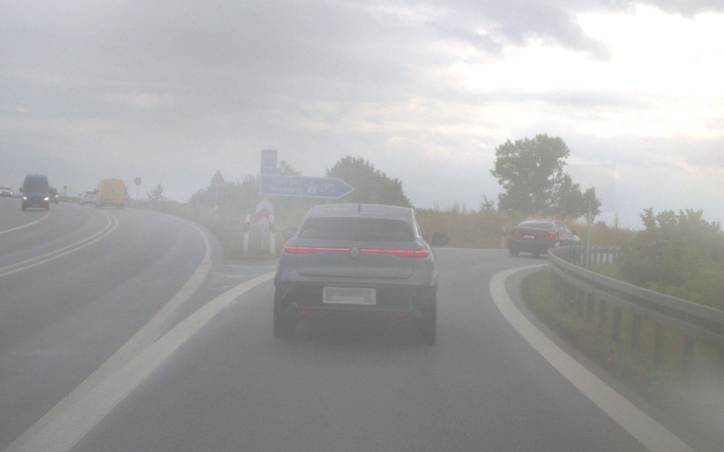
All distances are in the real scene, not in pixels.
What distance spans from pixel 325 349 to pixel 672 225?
25950mm

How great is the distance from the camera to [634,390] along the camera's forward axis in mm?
11588

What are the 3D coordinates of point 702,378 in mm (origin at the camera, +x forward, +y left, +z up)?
(12705, -3122, -1393)

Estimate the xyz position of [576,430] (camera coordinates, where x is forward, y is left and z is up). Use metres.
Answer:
(9.57, -1.48, -1.41)

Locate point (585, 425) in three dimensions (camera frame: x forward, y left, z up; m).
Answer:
(9.74, -1.57, -1.40)

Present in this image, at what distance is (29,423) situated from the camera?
9.08m

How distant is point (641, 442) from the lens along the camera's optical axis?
903cm

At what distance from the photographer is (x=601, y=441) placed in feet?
29.1

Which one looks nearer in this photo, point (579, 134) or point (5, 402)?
point (5, 402)

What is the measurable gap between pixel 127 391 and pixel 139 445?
2.31m

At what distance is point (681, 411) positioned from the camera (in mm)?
10646

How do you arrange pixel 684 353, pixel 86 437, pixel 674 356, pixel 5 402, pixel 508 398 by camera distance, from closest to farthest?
pixel 86 437 → pixel 5 402 → pixel 508 398 → pixel 674 356 → pixel 684 353

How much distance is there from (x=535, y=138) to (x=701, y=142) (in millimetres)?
4258

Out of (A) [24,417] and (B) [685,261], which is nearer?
(A) [24,417]

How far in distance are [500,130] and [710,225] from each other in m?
6.64

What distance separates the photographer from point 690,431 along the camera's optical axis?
31.4 ft

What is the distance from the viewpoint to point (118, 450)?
324 inches

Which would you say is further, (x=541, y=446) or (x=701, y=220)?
(x=701, y=220)

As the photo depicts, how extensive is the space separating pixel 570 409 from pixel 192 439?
10.8 ft

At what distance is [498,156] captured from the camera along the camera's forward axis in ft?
120

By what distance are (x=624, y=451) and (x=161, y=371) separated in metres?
4.63

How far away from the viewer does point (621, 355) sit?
14.9 meters

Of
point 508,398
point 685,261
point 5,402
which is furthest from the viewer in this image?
point 685,261
